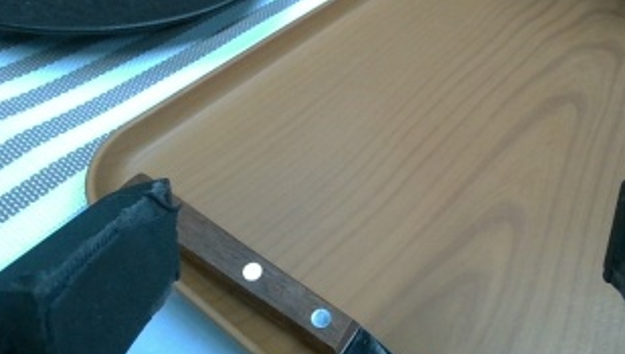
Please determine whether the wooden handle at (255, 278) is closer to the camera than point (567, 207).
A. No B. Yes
B.
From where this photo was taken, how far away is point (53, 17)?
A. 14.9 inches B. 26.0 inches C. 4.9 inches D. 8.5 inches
D.
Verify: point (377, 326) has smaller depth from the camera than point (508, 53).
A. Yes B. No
A.
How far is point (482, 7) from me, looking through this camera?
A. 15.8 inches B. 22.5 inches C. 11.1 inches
C.
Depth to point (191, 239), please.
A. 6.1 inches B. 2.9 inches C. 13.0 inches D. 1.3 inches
A.
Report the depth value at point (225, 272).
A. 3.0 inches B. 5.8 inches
B.
